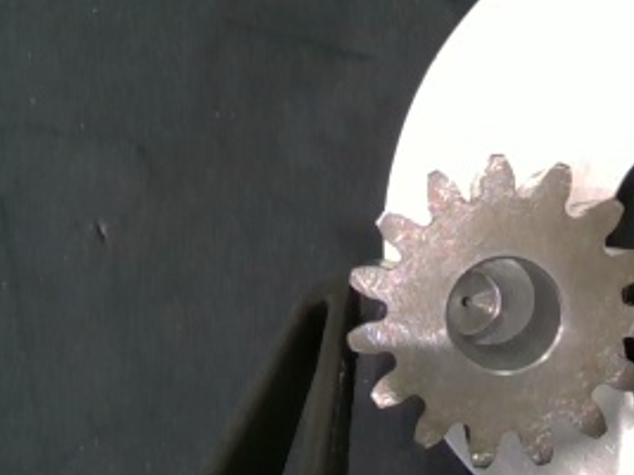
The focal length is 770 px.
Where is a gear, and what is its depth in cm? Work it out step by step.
Location: (506, 326)
Opposite edges: (504, 160), (504, 433)
Size in pixels = 433 - 160 = 273 px
Actual size ~ 3.8 cm
Depth = focal length * actual size / size in pixels = 770 * 3.8 / 273 = 10.7 cm
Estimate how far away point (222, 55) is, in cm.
15.3
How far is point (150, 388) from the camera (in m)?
0.16
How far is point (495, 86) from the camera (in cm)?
14.6
